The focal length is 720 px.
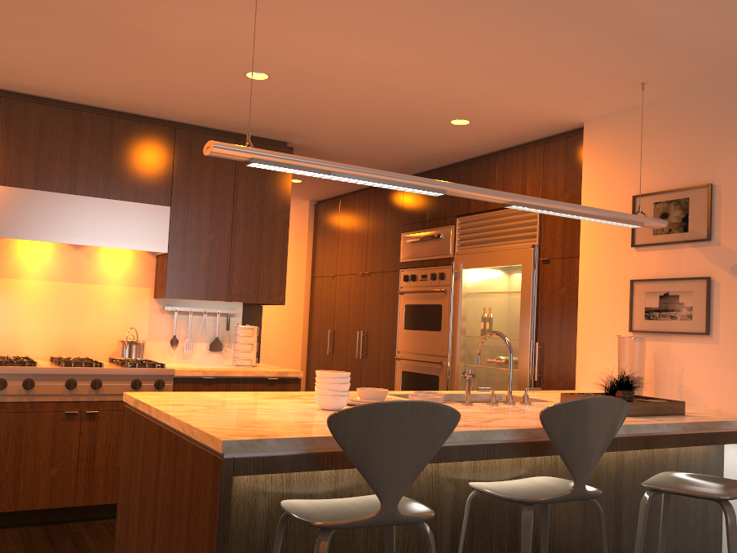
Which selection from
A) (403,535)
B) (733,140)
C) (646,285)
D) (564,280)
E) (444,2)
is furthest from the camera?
(564,280)

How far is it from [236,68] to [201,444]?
2.37 metres

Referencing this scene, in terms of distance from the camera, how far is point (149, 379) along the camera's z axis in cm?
447

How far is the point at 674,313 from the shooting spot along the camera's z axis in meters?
3.88

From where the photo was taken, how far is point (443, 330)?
18.8 ft

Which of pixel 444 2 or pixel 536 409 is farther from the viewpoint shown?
pixel 536 409

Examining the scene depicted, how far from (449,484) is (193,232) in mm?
2940

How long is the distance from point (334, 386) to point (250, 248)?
2630mm

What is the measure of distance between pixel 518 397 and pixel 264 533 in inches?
74.5

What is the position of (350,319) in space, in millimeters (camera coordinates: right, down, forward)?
(-180, 420, 7071)

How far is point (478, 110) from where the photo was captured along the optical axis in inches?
174

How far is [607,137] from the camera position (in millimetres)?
4399

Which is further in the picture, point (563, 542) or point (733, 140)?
point (733, 140)

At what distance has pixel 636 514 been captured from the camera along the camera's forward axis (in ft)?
10.7

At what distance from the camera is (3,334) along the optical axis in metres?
4.65

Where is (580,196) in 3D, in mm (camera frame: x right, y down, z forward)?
(1346, -503, 4601)

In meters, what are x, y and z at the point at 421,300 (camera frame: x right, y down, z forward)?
(0.44, 0.20, 6.02)

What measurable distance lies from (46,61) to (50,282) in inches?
60.8

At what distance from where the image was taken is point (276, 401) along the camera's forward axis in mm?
3003

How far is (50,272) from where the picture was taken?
4806mm

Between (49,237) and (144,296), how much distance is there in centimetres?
81

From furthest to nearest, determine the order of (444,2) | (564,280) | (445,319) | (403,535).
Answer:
(445,319) > (564,280) > (444,2) > (403,535)

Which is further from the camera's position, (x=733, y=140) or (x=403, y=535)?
(x=733, y=140)
